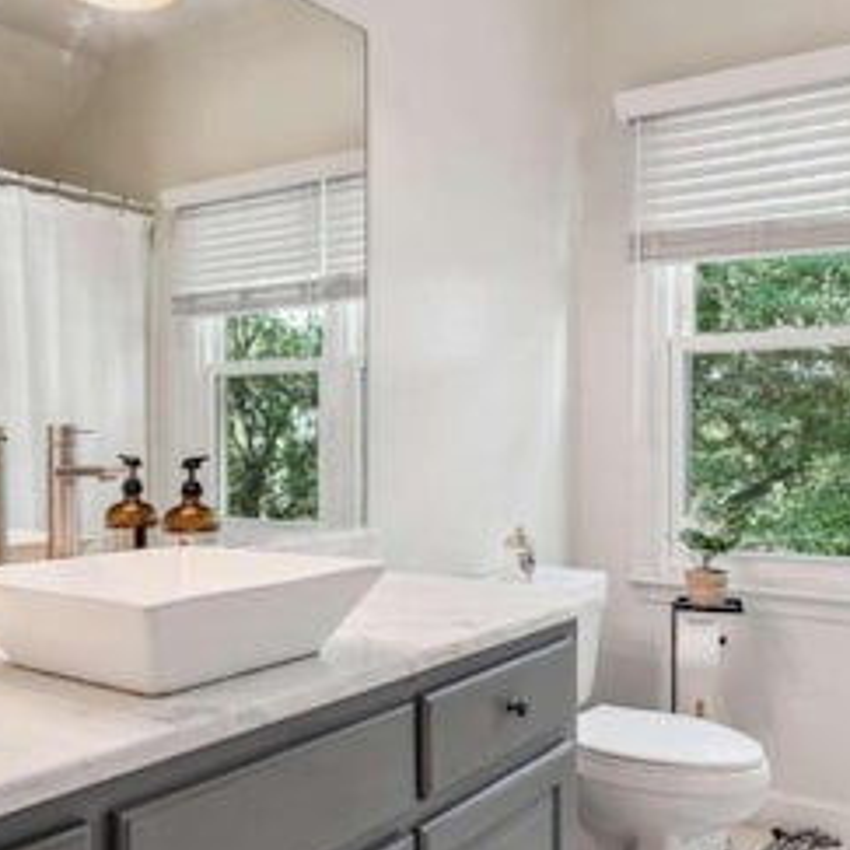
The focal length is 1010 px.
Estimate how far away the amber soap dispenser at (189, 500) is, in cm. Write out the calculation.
Endpoints: (191, 455), (191, 543)
True size ≈ 15.7 cm
Apparent size = 543 - 455 = 88 px
Depth = focal length * true size / apparent size = 1010 * 15.7 / 88 = 180.2 cm
